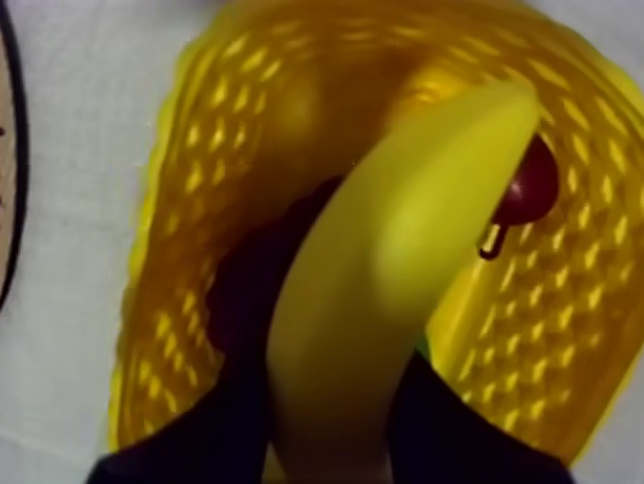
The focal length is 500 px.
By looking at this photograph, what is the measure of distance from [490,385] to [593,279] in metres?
0.08

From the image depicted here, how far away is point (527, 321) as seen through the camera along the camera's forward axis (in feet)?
0.72

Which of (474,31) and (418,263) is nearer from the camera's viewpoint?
(418,263)

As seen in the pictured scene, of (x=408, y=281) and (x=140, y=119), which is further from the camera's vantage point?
(x=140, y=119)

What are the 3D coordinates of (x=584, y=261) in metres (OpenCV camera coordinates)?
(0.111, 0.008, 0.192)

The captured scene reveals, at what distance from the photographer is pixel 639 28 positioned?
0.686ft

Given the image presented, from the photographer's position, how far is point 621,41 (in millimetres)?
212

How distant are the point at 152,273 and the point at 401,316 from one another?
0.278 ft

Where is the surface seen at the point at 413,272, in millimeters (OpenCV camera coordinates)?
(16, 5, 89)

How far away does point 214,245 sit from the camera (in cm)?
20.1

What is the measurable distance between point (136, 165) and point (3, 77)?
85 millimetres

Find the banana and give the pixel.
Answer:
(404,245)

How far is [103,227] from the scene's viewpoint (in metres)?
0.24

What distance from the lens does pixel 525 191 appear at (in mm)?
193

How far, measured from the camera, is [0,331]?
0.828 feet

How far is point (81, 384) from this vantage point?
0.863 feet

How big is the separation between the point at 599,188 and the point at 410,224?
5.57 inches

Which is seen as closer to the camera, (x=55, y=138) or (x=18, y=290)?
(x=55, y=138)

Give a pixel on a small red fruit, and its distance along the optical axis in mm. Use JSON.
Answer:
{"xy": [531, 182], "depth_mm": 192}
